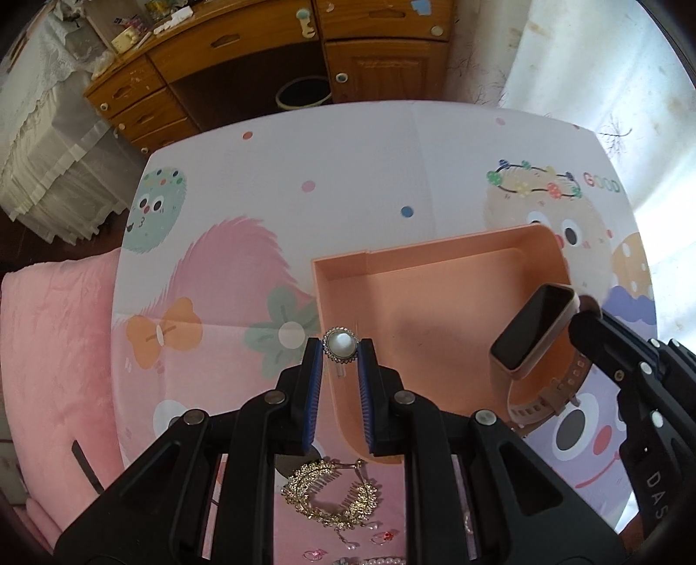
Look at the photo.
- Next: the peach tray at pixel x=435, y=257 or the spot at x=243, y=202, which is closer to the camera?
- The peach tray at pixel x=435, y=257.
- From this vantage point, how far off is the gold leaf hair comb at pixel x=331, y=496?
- 158 millimeters.
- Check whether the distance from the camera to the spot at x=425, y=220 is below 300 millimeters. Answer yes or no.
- Yes.
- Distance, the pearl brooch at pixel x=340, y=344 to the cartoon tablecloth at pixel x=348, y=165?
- 171 millimeters.
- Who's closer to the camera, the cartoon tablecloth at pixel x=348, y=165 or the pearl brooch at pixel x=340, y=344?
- The pearl brooch.
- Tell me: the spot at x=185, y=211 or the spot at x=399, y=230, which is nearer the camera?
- The spot at x=399, y=230.
